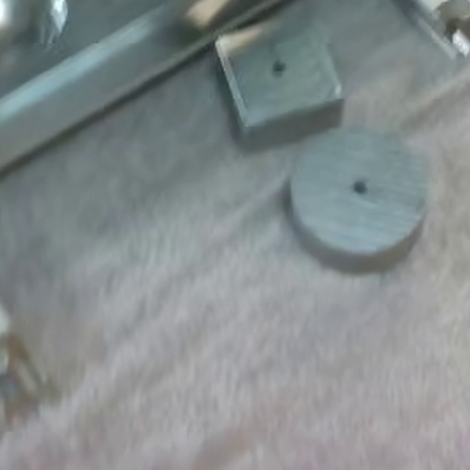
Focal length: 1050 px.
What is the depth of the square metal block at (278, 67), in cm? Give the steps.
Real size ~ 4.5 cm
Edges: (268, 25), (296, 139)
Size in pixels = sqrt((296 - 268)**2 + (139 - 25)**2) = 117 px
Distance = focal length * real size / size in pixels = 1050 * 4.5 / 117 = 40.4 cm
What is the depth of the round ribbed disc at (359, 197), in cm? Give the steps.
Real size ~ 5.0 cm
Edges: (359, 130), (359, 271)
Size in pixels = 271 - 130 = 141 px
Distance = focal length * real size / size in pixels = 1050 * 5.0 / 141 = 37.2 cm
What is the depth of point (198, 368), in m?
0.377
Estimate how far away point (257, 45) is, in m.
0.401
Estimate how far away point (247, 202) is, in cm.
40.4
